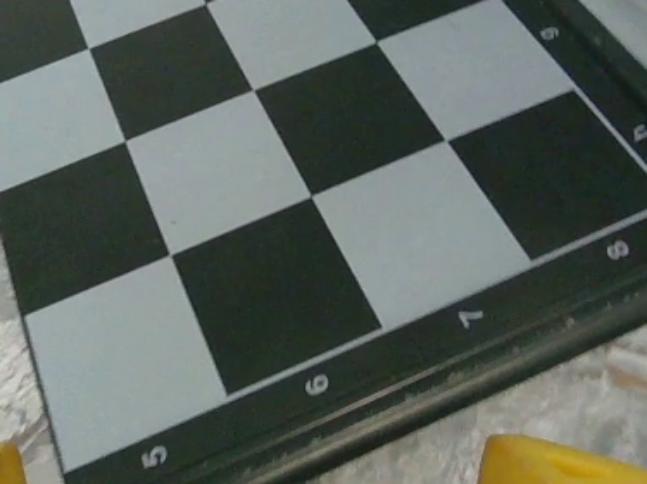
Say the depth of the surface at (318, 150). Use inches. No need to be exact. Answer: around 7 in
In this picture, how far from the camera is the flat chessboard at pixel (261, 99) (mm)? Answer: around 192 mm
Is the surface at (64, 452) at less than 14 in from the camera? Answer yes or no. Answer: yes
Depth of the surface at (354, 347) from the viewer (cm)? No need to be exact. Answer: around 16 cm
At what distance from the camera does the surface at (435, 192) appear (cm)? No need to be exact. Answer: around 18 cm
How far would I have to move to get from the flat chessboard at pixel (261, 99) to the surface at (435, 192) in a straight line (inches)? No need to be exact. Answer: around 2 in
